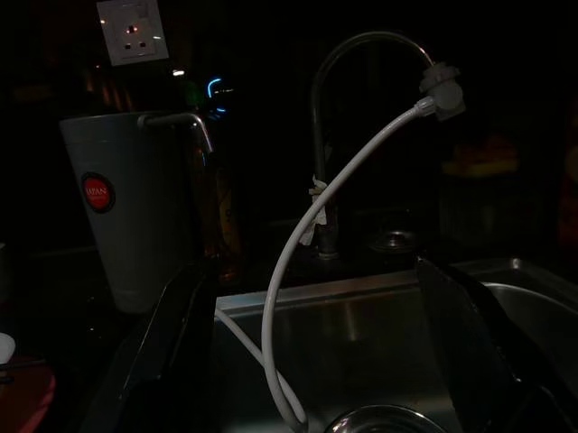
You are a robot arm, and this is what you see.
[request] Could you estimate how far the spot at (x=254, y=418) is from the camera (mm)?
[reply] approx. 440 mm
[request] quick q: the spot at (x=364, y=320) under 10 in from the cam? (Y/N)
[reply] N
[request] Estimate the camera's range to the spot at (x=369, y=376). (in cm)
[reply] approx. 48.4 cm
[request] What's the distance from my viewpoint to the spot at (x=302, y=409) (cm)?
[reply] approx. 39.4 cm
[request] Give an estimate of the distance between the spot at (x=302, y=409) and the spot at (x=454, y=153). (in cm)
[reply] approx. 41.0 cm
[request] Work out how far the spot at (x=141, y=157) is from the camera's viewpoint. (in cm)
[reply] approx. 41.0 cm
